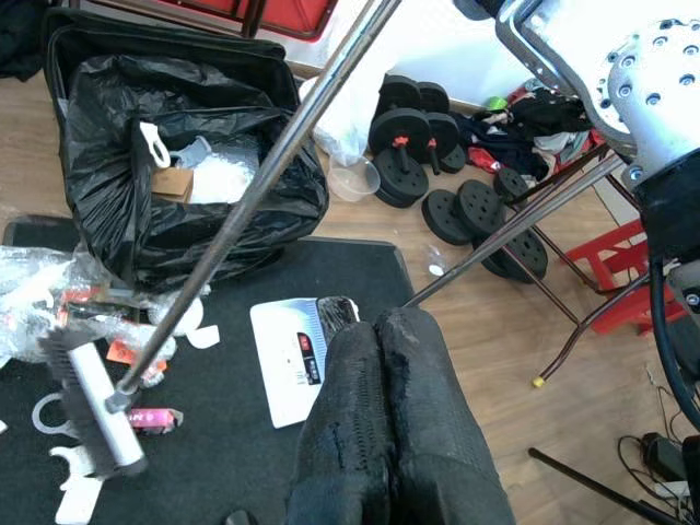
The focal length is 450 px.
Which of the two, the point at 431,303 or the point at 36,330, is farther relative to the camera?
the point at 431,303

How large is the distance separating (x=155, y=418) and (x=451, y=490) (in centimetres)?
71.6

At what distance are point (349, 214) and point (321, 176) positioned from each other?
27.0 cm

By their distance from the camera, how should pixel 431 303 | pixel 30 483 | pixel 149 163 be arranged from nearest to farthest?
1. pixel 30 483
2. pixel 149 163
3. pixel 431 303

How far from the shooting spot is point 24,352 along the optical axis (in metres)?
0.63

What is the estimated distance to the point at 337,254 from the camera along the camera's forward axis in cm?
106.0

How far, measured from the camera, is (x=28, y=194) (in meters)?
0.76

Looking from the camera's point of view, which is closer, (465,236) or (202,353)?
(202,353)

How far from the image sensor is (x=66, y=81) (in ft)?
2.26

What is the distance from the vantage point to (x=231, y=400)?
0.76 metres

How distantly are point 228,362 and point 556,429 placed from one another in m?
0.88

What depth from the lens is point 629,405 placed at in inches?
53.91

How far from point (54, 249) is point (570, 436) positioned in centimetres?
126.1

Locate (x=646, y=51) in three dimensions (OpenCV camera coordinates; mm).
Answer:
(130, -93, 202)

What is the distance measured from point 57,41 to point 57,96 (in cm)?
10.3

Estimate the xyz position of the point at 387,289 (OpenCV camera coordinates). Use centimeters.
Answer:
(6.5, 8.1, 108.4)

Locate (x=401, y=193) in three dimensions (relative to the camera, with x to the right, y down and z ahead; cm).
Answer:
(11.3, -17.5, 122.6)

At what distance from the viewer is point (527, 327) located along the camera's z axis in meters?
1.31

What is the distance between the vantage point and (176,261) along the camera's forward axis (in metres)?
0.73

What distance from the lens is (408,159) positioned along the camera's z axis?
4.288 ft

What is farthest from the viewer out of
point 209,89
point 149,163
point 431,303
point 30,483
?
point 431,303

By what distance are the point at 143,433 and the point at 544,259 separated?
117.2 cm

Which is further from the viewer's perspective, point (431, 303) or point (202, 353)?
point (431, 303)
